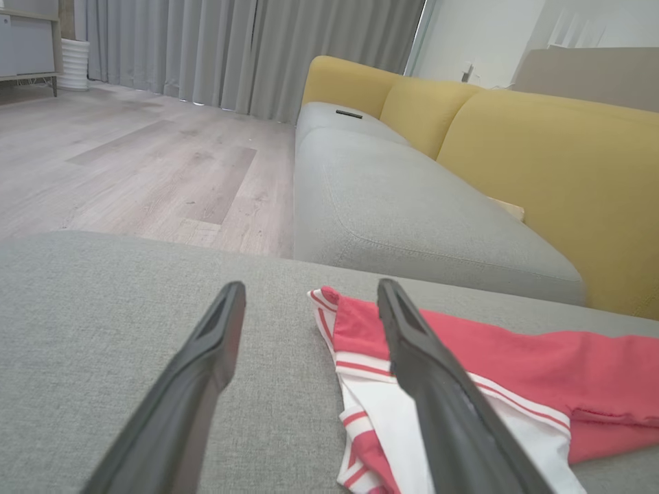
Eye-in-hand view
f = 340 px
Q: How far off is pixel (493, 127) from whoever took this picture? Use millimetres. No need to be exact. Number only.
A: 1244
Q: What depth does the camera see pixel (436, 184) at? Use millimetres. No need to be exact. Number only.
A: 920
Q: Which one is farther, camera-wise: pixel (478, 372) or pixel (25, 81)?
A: pixel (25, 81)
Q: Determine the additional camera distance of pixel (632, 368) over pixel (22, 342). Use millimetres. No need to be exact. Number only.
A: 107
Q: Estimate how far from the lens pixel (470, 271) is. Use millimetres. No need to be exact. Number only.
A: 624
